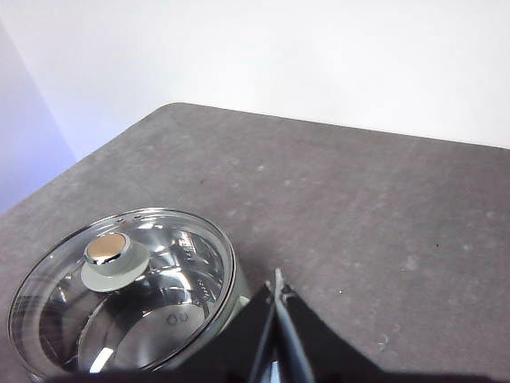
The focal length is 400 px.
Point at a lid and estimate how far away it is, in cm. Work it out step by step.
Position in the image: (140, 265)
Endpoints: (13, 299), (233, 282)
Apparent size = √((233 − 13)² + (299 − 282)²) = 221 px
Actual size ≈ 24.1 cm
Depth = focal length × actual size / apparent size = 400 × 24.1 / 221 = 43.6 cm
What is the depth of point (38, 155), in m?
1.491
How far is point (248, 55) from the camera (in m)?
0.916
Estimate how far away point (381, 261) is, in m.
0.590
